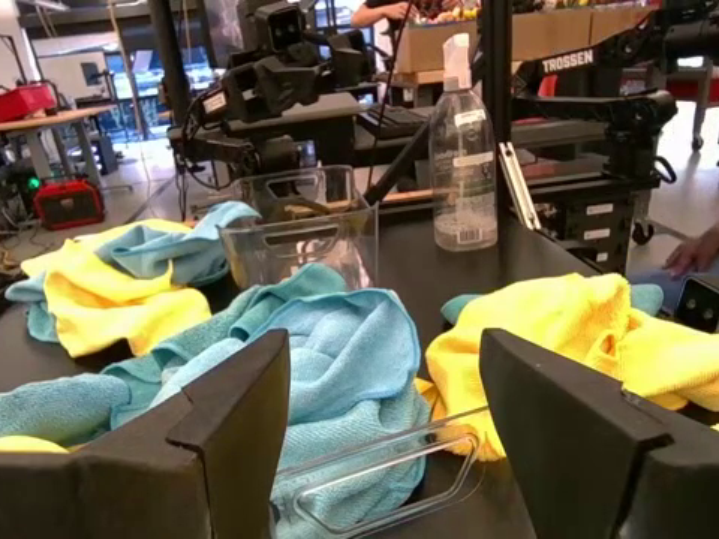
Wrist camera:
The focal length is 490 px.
Point (566, 298) or point (496, 349): which one is nearer the camera?
Answer:
point (496, 349)
Range to point (150, 360)? (in meters)
Answer:
0.391
I want to know how far point (176, 402) is from the camera. (in meters)
Answer:
0.070
Order point (140, 265) and point (216, 496) by distance to the camera: which is closest?
Answer:
point (216, 496)
Tell me how far into the scene point (134, 163) sits, measured from the camera. (in meters)
Answer:
4.862
Point (566, 298) to point (134, 163), how far? (in meters)
Answer:
5.241
